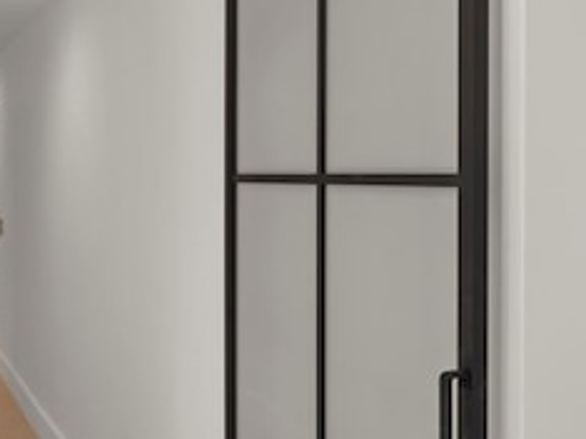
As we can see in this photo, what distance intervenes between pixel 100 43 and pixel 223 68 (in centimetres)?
137

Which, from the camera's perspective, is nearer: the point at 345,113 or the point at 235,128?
the point at 345,113

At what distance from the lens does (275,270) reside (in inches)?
71.2

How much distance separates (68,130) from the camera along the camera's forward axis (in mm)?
3896

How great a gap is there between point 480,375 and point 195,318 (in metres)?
1.33

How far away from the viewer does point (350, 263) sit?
4.98 ft

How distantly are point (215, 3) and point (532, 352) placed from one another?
55.6 inches

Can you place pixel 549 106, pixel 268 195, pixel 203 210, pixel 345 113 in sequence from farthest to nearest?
pixel 203 210
pixel 268 195
pixel 345 113
pixel 549 106

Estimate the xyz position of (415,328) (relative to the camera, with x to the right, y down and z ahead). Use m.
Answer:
(0.22, 0.19, 1.34)

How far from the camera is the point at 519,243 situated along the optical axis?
1.15m

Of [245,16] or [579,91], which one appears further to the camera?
[245,16]

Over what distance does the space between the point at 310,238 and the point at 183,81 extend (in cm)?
97

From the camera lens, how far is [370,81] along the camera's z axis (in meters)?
1.44

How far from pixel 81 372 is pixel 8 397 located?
194cm

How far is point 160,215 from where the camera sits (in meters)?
2.65

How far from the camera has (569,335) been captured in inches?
47.1

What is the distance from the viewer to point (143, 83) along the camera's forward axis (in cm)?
279

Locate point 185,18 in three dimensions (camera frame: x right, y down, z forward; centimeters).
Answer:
(-32, -62, 239)

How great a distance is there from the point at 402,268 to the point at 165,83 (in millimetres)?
1455

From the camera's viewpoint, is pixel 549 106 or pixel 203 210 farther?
pixel 203 210

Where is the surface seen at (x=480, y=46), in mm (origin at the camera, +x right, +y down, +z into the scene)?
(289, -266, 1135)

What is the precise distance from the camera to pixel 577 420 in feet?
4.00

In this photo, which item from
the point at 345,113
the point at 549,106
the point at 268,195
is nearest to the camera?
the point at 549,106
